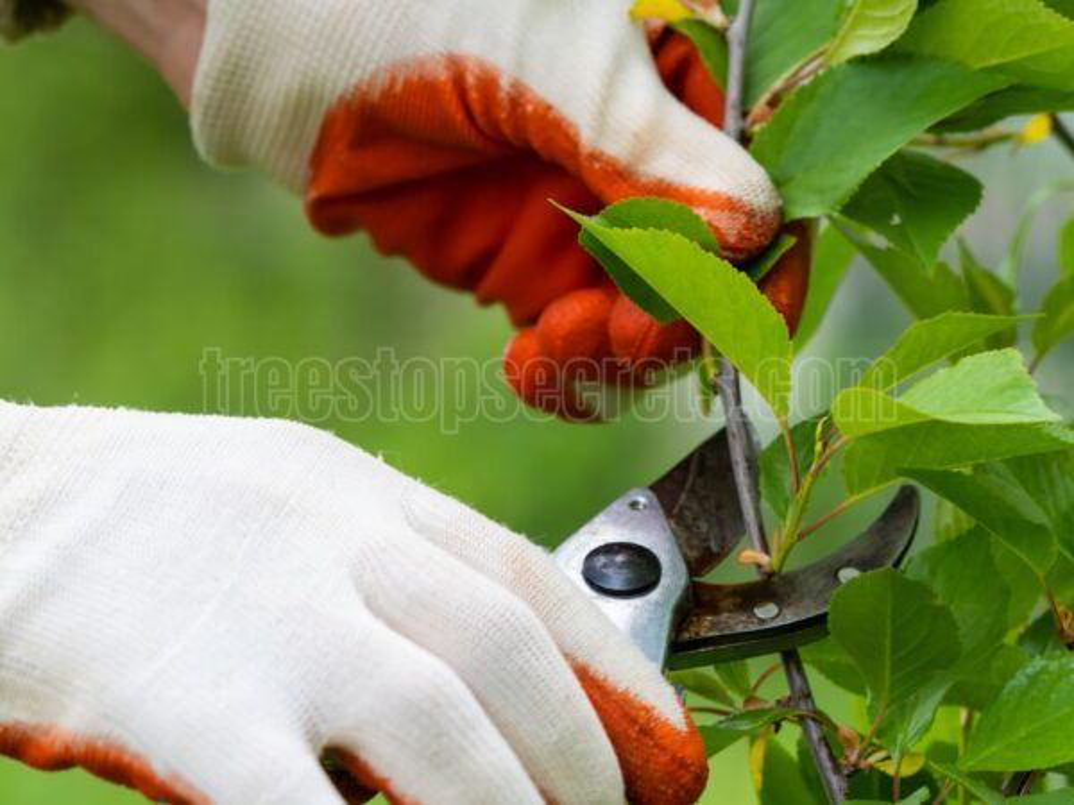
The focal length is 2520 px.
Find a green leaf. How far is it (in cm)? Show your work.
Location: (856, 126)
Opposite edges: (770, 174), (963, 67)
Size in the image = sqrt((963 - 770)^2 + (174 - 67)^2) = 221 px
True size ≈ 4.9 cm
Distance = focal length * true size / size in the image = 2520 * 4.9 / 221 = 55.9 cm
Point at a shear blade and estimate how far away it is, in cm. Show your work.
Location: (788, 596)
Opposite edges: (670, 662), (917, 521)
Size in the image = sqrt((917 - 670)^2 + (662 - 521)^2) = 284 px
True size ≈ 6.3 cm
Distance = focal length * true size / size in the image = 2520 * 6.3 / 284 = 55.9 cm
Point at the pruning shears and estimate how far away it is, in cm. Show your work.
Location: (691, 546)
Opposite edges: (559, 564), (895, 564)
Size in the image = 895 - 559 = 336 px
True size ≈ 7.6 cm
Distance = focal length * true size / size in the image = 2520 * 7.6 / 336 = 57.0 cm
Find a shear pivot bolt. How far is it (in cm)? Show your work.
Location: (622, 569)
Opposite edges: (582, 567), (659, 571)
Size in the image = sqrt((659 - 582)^2 + (571 - 567)^2) = 77 px
True size ≈ 1.7 cm
Distance = focal length * true size / size in the image = 2520 * 1.7 / 77 = 55.6 cm
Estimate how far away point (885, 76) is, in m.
0.56
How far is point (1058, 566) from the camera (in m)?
0.54
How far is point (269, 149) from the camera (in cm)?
72.8
